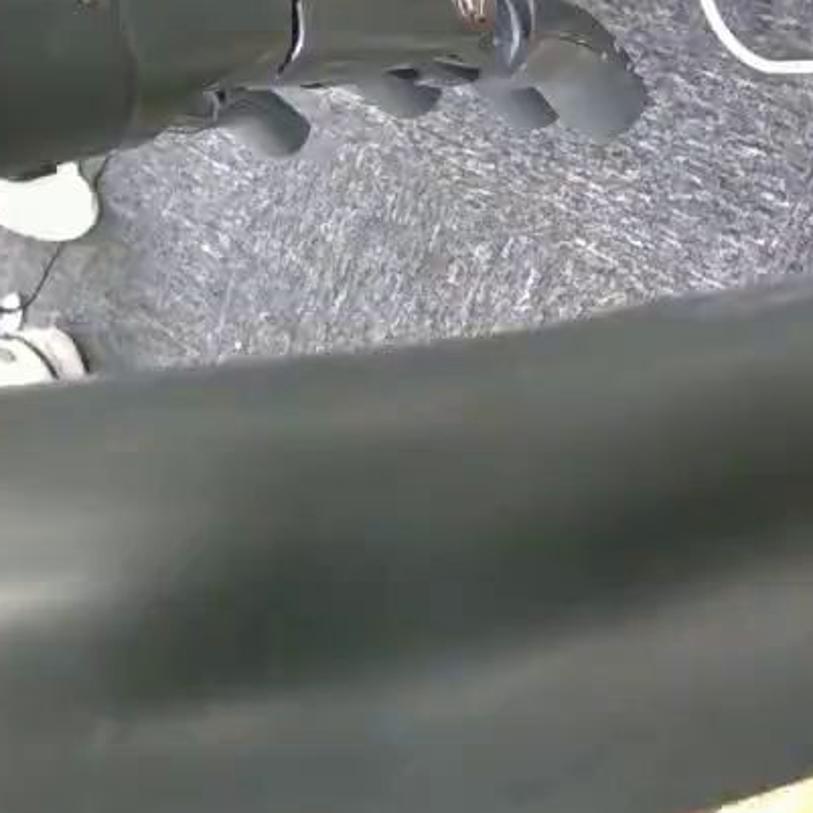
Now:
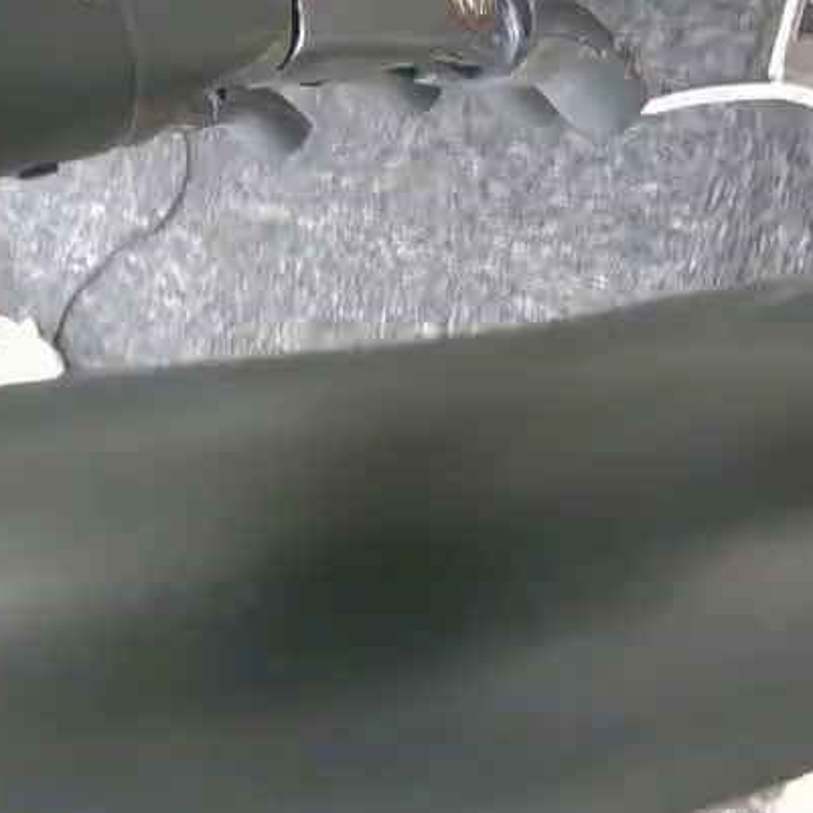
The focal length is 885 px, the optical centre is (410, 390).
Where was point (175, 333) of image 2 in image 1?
[219, 199]
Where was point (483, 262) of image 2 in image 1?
[554, 194]
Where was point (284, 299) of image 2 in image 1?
[339, 188]
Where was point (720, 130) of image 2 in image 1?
out of view
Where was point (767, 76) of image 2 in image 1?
out of view
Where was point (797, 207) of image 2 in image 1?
out of view
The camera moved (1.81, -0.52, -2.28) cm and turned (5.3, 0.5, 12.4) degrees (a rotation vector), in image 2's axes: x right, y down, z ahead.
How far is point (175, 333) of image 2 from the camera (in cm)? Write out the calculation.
Same point in image 1: (219, 199)
Lens distortion: small
Without the rotation = (219, 199) rotated by (-5.3, -0.5, -12.4) degrees = (186, 328)
Shift in x = 186 − 175 = 11 px
Pixels from centre = 186 − 410 = -224 px
Depth = (focal length × move right − pixels from centre × move ahead) ÷ shift = (885 × 1.81 − (-224) × (-2.28)) ÷ 11 = (1601.85 − 510.72) ÷ 11 = 1091.13 ÷ 11 = 99.2 cm
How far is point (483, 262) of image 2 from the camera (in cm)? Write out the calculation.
Same point in image 1: (554, 194)
Lens distortion: small
Without the rotation = (554, 194) rotated by (-5.3, -0.5, -12.4) degrees = (508, 253)
Shift in x = 508 − 483 = 25 px
Pixels from centre = 508 − 410 = 98 px
Depth = (focal length × move right − pixels from centre × move ahead) ÷ shift = (885 × 1.81 − 98 × (-2.28)) ÷ 25 = (1601.85 − (-223.44)) ÷ 25 = 1825.29 ÷ 25 = 73.0 cm
